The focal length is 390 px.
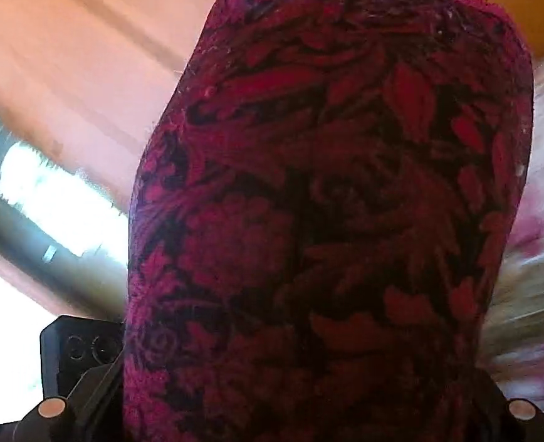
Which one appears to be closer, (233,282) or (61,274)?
(233,282)

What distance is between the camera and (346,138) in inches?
2.83

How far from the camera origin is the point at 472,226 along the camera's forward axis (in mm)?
71

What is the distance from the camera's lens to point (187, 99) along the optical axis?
83 millimetres

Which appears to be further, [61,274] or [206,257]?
[61,274]

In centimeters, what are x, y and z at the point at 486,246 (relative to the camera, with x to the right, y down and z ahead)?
(4.5, 0.5, 7.2)

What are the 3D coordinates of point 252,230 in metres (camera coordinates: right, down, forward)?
(-0.004, 0.002, 0.072)

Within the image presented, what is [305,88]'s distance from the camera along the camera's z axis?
0.245ft

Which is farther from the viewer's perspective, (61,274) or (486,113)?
(61,274)

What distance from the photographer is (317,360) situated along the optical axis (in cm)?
6.6

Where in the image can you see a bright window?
[56,201]

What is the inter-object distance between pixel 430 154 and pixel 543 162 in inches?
9.71

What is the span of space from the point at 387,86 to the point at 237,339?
0.192 ft

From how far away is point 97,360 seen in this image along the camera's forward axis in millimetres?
213

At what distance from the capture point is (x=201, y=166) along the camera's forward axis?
0.251 feet

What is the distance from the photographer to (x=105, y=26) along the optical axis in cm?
71.4

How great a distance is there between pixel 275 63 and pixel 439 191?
4.3 cm
